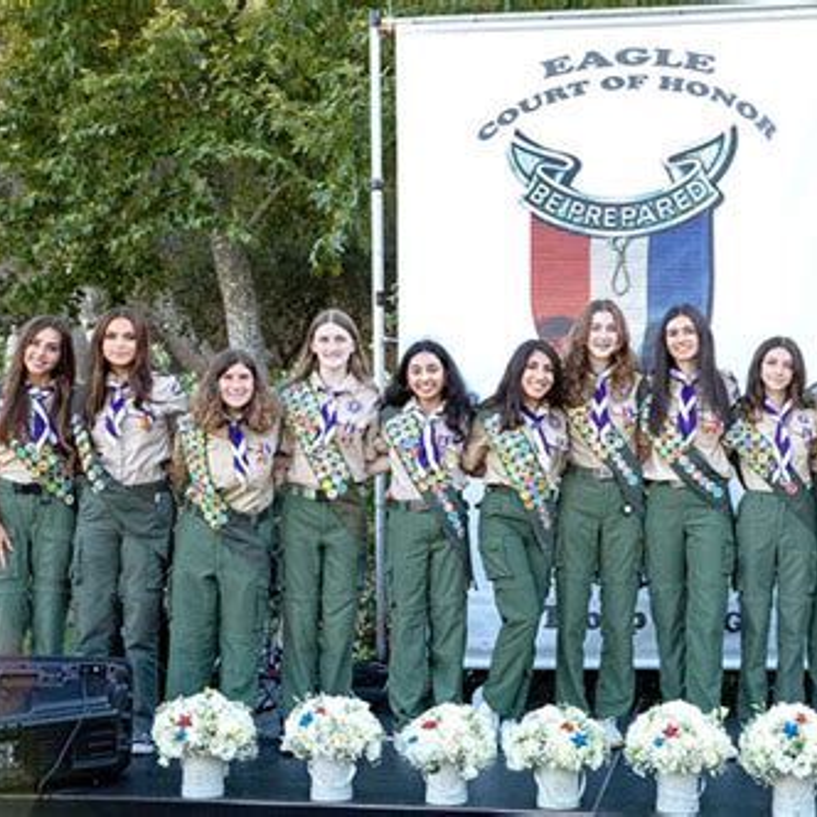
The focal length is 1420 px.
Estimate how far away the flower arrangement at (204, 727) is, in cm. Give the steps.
Endpoints: (151, 727), (257, 727)
True size ≈ 30.7 cm
Size in the image = 257 − 151 = 106 px
Depth = focal length × true size / size in the image = 1420 × 30.7 / 106 = 411.3 cm
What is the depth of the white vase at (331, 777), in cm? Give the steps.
Endpoints: (307, 769), (357, 769)
True size ≈ 14.6 cm
Size in the image = 357 − 307 = 50 px
Depth = focal length × true size / size in the image = 1420 × 14.6 / 50 = 414.6 cm
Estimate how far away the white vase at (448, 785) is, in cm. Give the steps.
Endpoints: (424, 785), (467, 785)
True size ≈ 12.4 cm
Size in the image = 467 − 424 = 43 px
Depth = focal length × true size / size in the image = 1420 × 12.4 / 43 = 409.5 cm
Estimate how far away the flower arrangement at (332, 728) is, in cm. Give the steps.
Endpoints: (282, 730), (385, 734)
True size ≈ 29.6 cm
Size in the image = √((385 − 282)² + (734 − 730)²) = 103 px
Depth = focal length × true size / size in the image = 1420 × 29.6 / 103 = 408.1 cm
